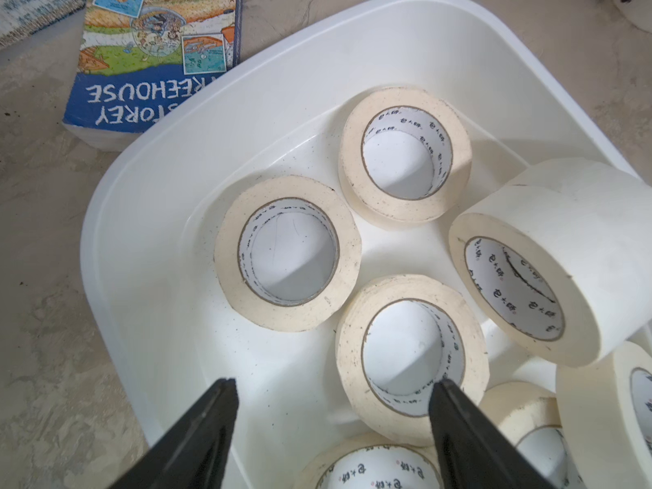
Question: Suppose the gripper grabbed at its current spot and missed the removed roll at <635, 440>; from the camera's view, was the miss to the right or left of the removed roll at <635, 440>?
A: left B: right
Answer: A

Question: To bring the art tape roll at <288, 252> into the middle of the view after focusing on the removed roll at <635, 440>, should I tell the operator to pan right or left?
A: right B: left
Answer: B

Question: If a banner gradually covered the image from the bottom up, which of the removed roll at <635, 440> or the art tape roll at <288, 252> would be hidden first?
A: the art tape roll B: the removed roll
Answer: B

